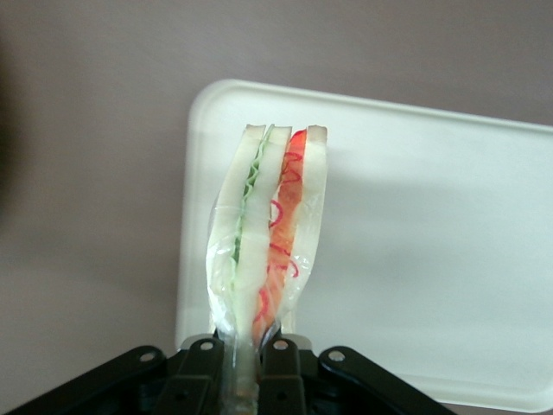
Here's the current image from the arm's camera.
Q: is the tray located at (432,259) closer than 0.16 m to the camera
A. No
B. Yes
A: A
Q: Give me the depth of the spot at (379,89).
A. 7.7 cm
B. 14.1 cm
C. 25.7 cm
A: C
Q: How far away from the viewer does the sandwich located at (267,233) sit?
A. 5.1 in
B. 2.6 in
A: A
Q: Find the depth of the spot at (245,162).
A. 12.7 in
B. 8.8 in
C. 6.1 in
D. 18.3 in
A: C
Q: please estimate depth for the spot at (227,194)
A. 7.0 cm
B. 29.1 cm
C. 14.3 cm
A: C
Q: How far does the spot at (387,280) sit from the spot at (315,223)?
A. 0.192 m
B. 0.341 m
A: A
